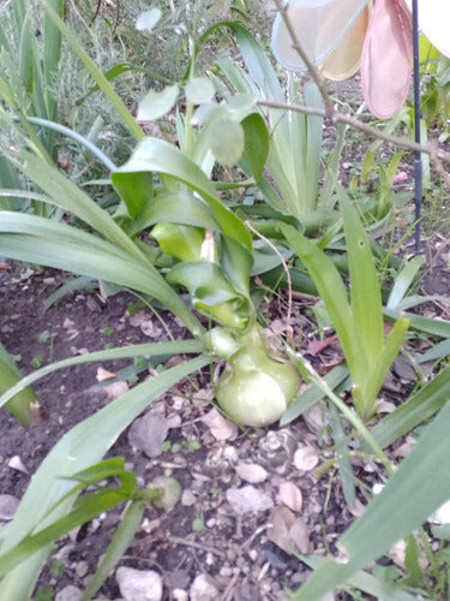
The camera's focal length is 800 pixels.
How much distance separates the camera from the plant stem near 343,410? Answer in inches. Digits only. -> 28.8
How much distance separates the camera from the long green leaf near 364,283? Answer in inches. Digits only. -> 31.1
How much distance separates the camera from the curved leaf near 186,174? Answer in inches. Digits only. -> 31.2
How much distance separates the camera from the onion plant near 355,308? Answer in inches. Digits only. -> 31.2
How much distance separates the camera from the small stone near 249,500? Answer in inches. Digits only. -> 32.4
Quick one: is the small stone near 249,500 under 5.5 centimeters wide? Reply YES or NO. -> YES.
